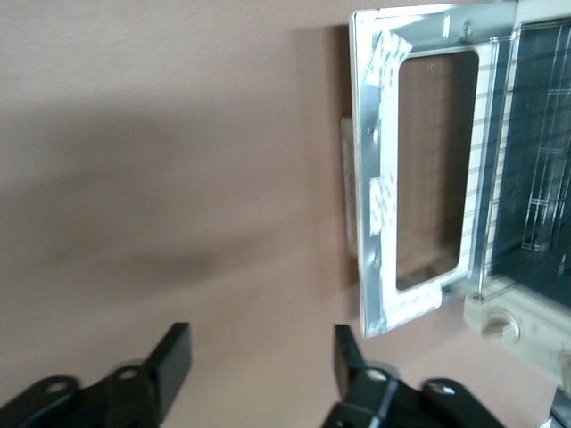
**distance from the spot at [366, 216] to the door at [419, 169]? (in inches)**
4.2 inches.

**Work out whether the door at [419, 169] or the spot at [114, 397] is the more distant one.**
The door at [419, 169].

**From where the camera stands, is the spot at [291, 89] or the spot at [379, 389] closer?**
The spot at [379, 389].

**How far is the spot at [291, 89] away from the spot at [411, 74]? (in inches)**
5.0 inches.

